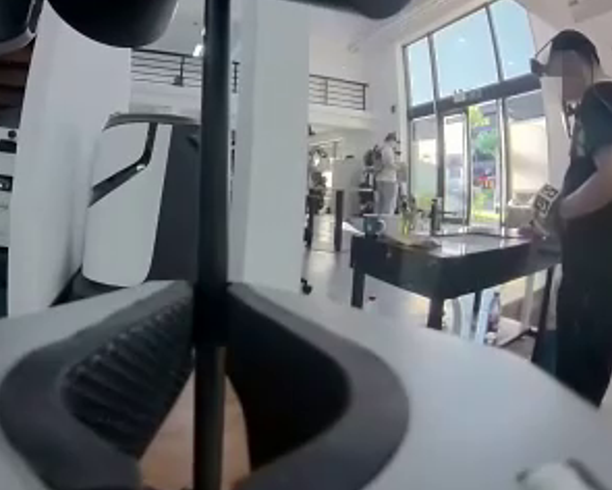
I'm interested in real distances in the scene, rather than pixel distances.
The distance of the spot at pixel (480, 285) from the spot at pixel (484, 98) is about 6.4 metres.
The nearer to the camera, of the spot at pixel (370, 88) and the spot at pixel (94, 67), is the spot at pixel (94, 67).
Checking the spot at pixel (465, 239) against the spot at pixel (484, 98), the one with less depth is the spot at pixel (465, 239).
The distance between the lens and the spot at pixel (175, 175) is 1.3 metres.
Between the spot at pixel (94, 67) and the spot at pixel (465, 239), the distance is 2.2 metres.
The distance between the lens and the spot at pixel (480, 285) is 1.2 metres.
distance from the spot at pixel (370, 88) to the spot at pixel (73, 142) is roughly 7.2 metres
